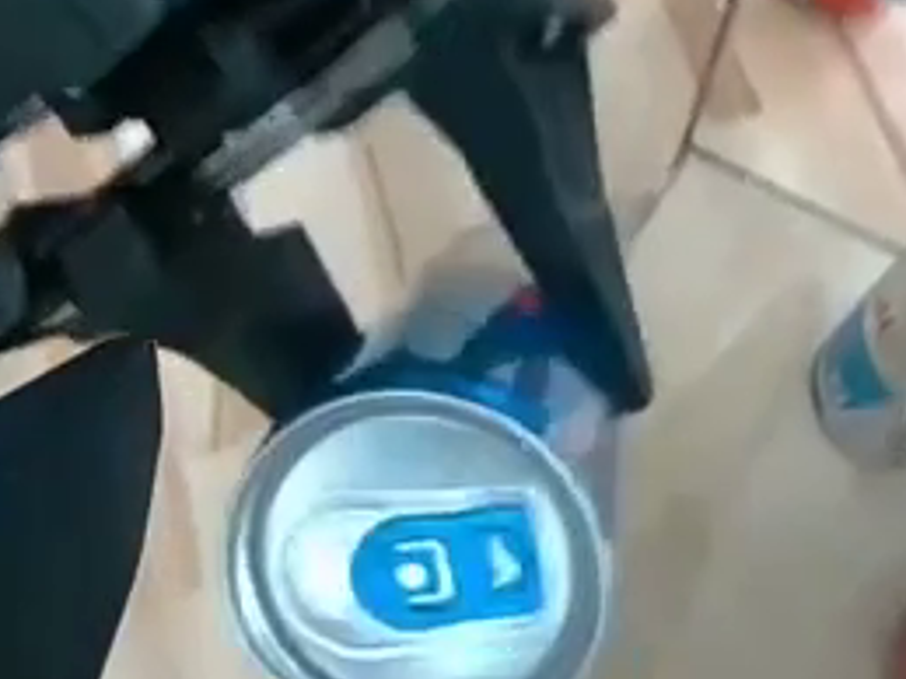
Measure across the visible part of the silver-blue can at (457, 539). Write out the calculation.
Physical size ≈ 4.8 cm
Opposite edges: (323, 406), (586, 668)
Apparent size = √((586 − 323)² + (668 − 406)²) = 371 px
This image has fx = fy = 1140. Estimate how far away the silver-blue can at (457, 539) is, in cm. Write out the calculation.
Depth = focal length × physical size / apparent size = 1140 × 4.8 / 371 = 14.7 cm
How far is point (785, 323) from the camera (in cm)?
39.7
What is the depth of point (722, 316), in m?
0.399
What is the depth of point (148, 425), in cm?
10.2
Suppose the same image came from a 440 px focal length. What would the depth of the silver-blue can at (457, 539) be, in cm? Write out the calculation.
Depth = focal length × physical size / apparent size = 440 × 4.8 / 371 = 5.7 cm
